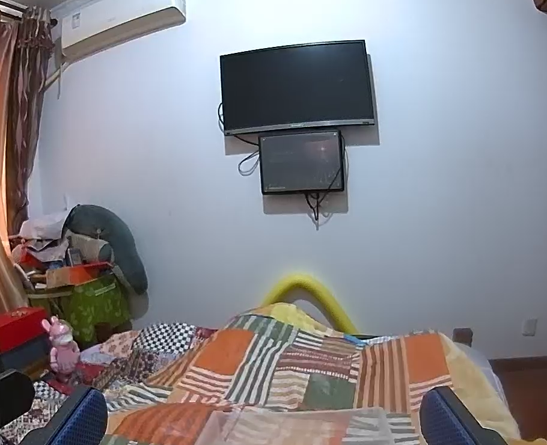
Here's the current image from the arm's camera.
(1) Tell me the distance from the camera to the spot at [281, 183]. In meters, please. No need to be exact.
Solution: Approximately 1.8 metres
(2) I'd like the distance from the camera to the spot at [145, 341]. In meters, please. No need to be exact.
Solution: Approximately 1.3 metres
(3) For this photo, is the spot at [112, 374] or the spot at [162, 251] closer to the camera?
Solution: The spot at [112, 374]
